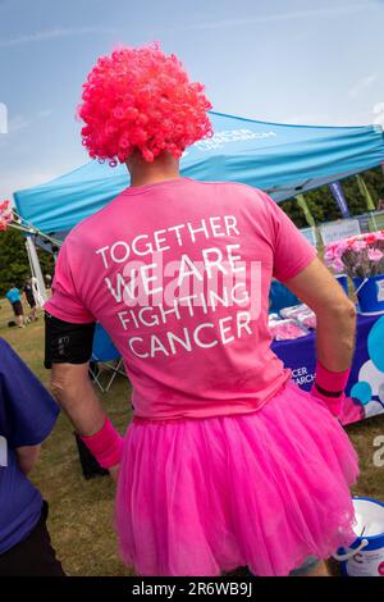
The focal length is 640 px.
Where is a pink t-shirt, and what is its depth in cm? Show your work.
Pixel: (183, 291)
Edges: (127, 188), (250, 411)
Apparent size = √((250 - 127)² + (411 - 188)²) = 255 px
True size ≈ 57.4 cm
Distance = focal length × true size / apparent size = 640 × 57.4 / 255 = 144.1 cm
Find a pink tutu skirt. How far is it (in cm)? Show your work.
Pixel: (237, 489)
Edges: (117, 515), (357, 466)
Apparent size = √((357 - 117)² + (515 - 466)²) = 245 px
True size ≈ 56.2 cm
Distance = focal length × true size / apparent size = 640 × 56.2 / 245 = 146.8 cm
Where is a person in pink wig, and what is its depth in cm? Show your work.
Pixel: (199, 345)
Edges: (118, 49), (260, 571)
Apparent size = √((260 - 118)² + (571 - 49)²) = 541 px
True size ≈ 123.8 cm
Distance = focal length × true size / apparent size = 640 × 123.8 / 541 = 146.5 cm
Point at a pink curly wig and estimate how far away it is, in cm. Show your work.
Pixel: (141, 106)
Edges: (78, 108), (210, 104)
Apparent size = √((210 - 78)² + (108 - 104)²) = 132 px
True size ≈ 30.6 cm
Distance = focal length × true size / apparent size = 640 × 30.6 / 132 = 148.4 cm
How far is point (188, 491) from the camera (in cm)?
143.3
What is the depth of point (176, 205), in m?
1.416
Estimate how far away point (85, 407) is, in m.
1.617
